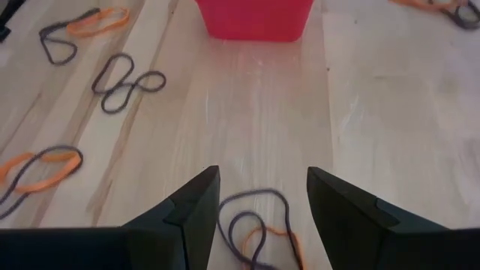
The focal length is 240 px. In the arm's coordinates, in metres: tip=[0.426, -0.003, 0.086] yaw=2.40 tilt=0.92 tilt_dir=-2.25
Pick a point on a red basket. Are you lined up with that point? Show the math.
Red basket: at (252, 19)
Where the gripper would land if lowered straight down: (266, 221)
Offset right in the image ≈ -0.005 m
Offset up in the image ≈ 0.193 m
Image right, in the arm's axes = (cos(yaw), sin(yaw)) = (cos(2.40), sin(2.40)) = (-0.737, 0.675)
Image up, in the arm's axes = (-sin(yaw), cos(yaw)) = (-0.675, -0.737)
Move = offset right * image right + offset up * image up = -0.005 * (-0.737, 0.675) + 0.193 * (-0.675, -0.737) = (-0.127, -0.146) m
Target = tip + move = (0.426, -0.003) + (-0.127, -0.146) = (0.299, -0.149) m
Length of the move = sqrt((-0.127)^2 + (-0.146)^2) = 0.194 m
Lined up (within 0.02 m)? 0.194 >= 0.02, so no
